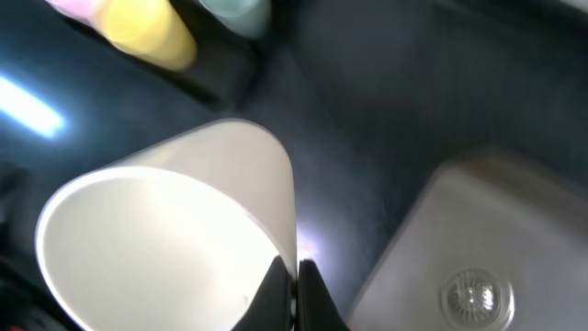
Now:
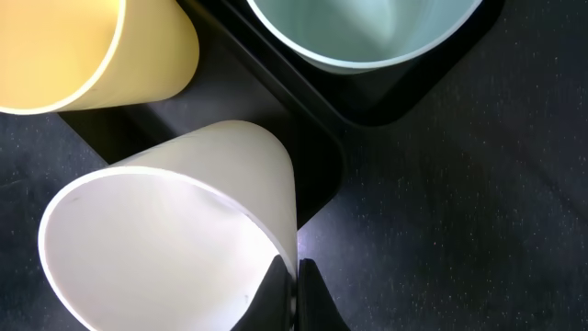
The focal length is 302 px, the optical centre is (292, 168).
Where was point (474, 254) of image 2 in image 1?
[330, 95]
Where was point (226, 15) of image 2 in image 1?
[197, 23]
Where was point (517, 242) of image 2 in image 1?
[348, 84]
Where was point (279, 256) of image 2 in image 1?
on the gripper
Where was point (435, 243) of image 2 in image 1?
[311, 96]
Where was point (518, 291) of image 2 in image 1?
[357, 108]
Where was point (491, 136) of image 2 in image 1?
[319, 40]
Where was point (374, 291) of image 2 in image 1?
[290, 128]
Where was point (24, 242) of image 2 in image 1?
[119, 154]
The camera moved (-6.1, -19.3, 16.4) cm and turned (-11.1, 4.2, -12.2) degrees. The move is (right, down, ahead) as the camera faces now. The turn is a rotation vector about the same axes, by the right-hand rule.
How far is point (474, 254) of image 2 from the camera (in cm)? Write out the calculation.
Same point in image 1: (330, 95)
Lens distortion: small
Corrected for the turn = (330, 95) rotated by (11.1, -4.2, 12.2) degrees = (331, 39)
Shift in y = 39 - 254 = -215 px
Pixels from centre = 39 - 168 = -129 px
Depth = (focal length * move down - pixels from centre * move ahead) / shift = (302 * (-19.3) - (-129) * 16.4) / (-215) = (-5828.6 - (-2115.6)) / (-215) = -3713 / (-215) = 17.3 cm
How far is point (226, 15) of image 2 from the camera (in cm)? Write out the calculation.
Same point in image 1: (197, 23)
Lens distortion: small
Corrected for the turn = (197, 23) rotated by (11.1, -4.2, 12.2) degrees = (203, -85)
Shift in y = -85 - 15 = -100 px
Pixels from centre = -85 - 168 = -253 px
Depth = (focal length * move down - pixels from centre * move ahead) / shift = (302 * (-19.3) - (-253) * 16.4) / (-100) = (-5828.6 - (-4149.2)) / (-100) = -1679.4 / (-100) = 16.8 cm
